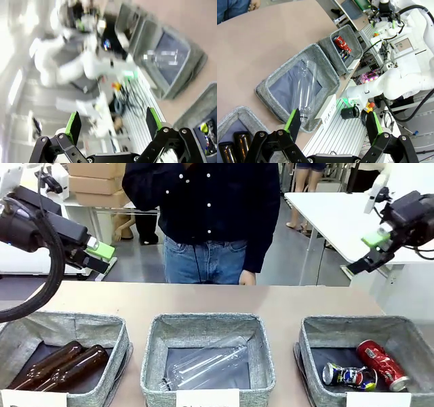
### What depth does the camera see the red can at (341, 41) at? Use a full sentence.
The range from the camera to the red can at (341, 41) is 72.5 cm.

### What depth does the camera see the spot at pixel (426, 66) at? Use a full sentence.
The range from the camera to the spot at pixel (426, 66) is 211.1 cm.

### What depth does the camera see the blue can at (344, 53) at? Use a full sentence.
The range from the camera to the blue can at (344, 53) is 74.7 cm.

